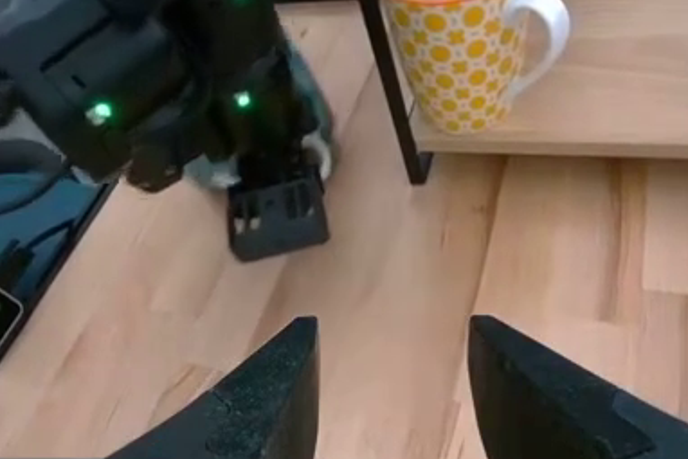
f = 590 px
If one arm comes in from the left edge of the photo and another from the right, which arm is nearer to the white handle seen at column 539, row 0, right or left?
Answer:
Right
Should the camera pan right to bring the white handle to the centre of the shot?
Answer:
Yes
